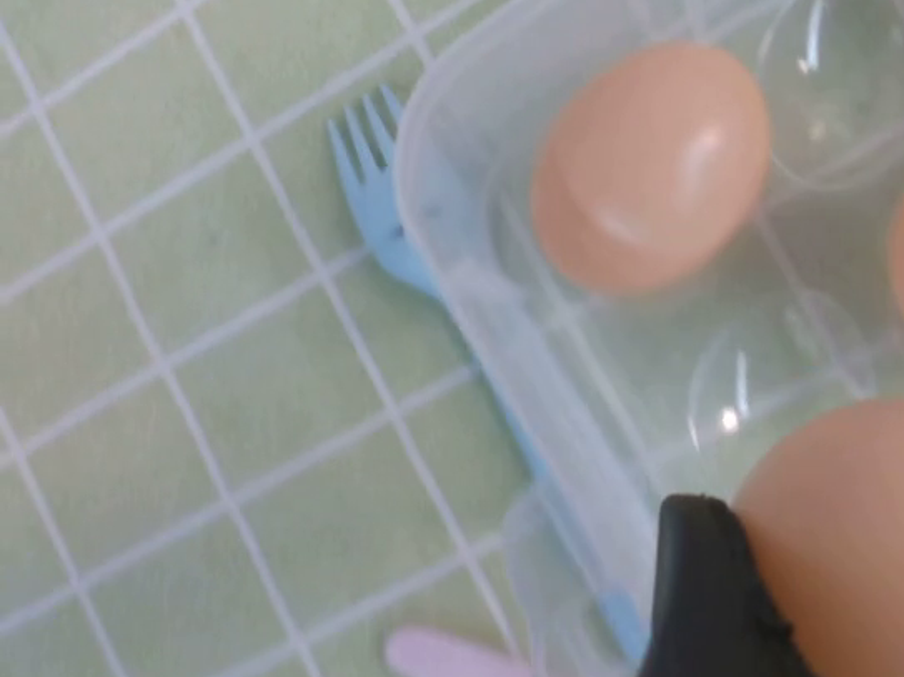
**Width of the egg near column 653, row 165 please. In inches, please. Format: JSON**
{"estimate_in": 2.2}

**Looking at this photo, what's the depth of the egg near column 653, row 165, in inches? Format: JSON**
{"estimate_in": 7.8}

